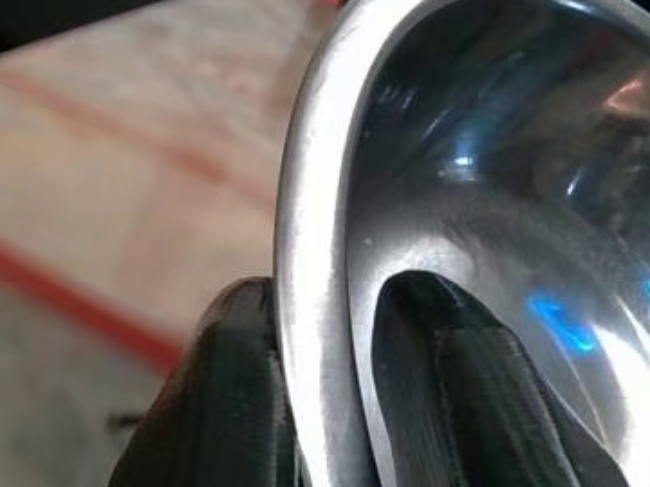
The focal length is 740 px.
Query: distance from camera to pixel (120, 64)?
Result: 46.5 cm
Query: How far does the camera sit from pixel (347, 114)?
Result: 9.2 cm
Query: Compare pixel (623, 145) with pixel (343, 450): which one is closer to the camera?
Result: Pixel (343, 450)
